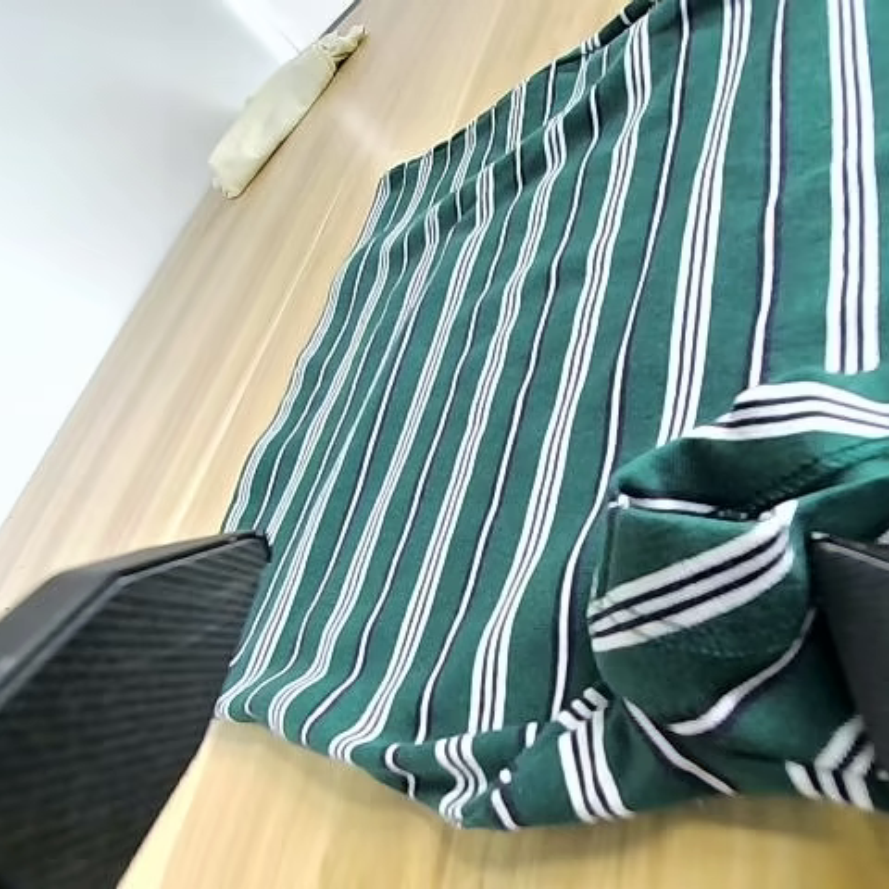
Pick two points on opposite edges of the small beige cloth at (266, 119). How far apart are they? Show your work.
Real size ~ 20.1 cm
Opposite edges: (214, 184), (336, 35)
Size in the image = sqrt((336 - 214)**2 + (184 - 35)**2) = 193 px
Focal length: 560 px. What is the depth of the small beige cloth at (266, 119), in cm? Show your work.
Distance = focal length * real size / size in the image = 560 * 20.1 / 193 = 58.3 cm
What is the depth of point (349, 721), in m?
0.16
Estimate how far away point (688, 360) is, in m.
0.15
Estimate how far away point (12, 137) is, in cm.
59.0
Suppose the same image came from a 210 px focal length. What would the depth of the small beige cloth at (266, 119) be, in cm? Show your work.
Distance = focal length * real size / size in the image = 210 * 20.1 / 193 = 21.9 cm
